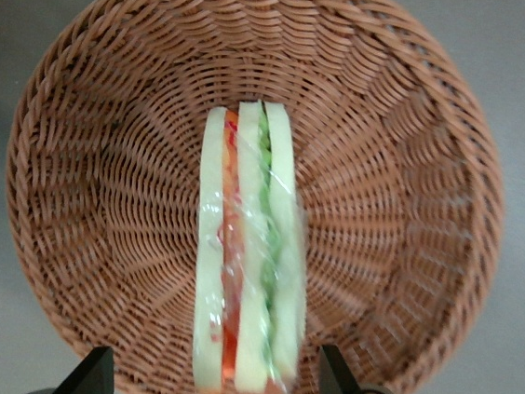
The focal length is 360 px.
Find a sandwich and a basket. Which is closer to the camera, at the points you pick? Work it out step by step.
Sandwich: at (249, 270), depth: about 15.9 cm
Basket: at (402, 167), depth: about 23.0 cm
Comparison: 15.9 < 23.0
Answer: sandwich
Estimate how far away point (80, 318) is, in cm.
25.4
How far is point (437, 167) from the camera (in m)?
0.202
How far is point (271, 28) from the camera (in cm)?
20.4
